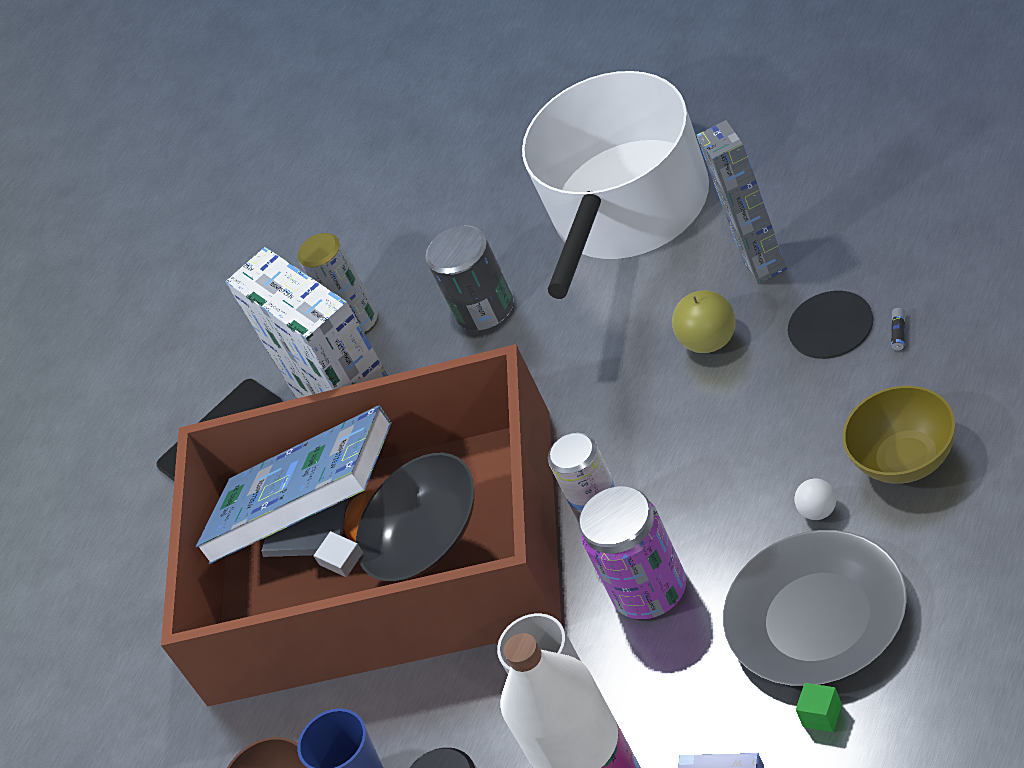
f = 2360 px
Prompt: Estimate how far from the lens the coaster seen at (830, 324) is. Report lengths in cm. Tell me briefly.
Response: Somewhere near 261 centimetres.

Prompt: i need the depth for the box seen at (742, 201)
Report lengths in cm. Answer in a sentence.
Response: I'd say 259 centimetres.

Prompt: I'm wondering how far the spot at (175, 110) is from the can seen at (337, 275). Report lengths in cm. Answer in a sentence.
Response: My estimate is 60 centimetres.

